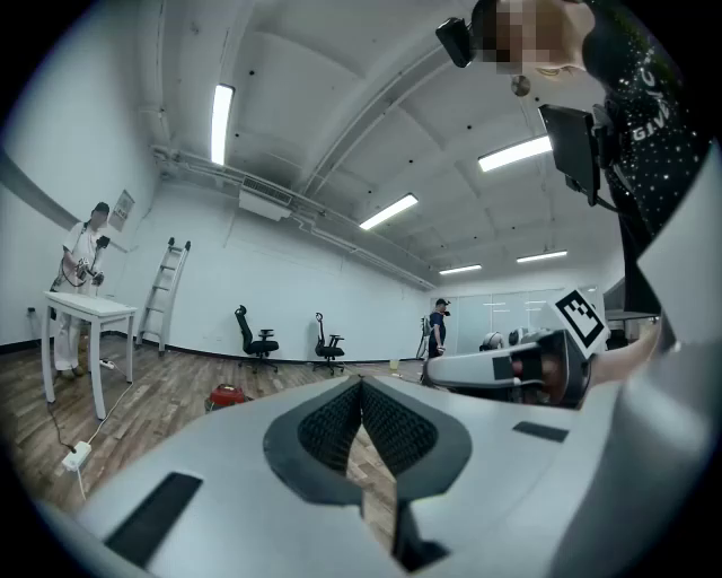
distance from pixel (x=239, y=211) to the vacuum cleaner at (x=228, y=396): 3.64 meters
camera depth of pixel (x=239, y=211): 3.02 meters
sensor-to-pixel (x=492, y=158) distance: 1.45 meters
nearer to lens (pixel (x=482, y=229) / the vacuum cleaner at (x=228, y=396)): The vacuum cleaner at (x=228, y=396)
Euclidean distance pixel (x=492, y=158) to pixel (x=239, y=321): 4.46 meters
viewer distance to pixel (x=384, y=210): 2.71 meters
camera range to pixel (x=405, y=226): 4.55 meters
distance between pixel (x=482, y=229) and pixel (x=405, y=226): 2.15 meters
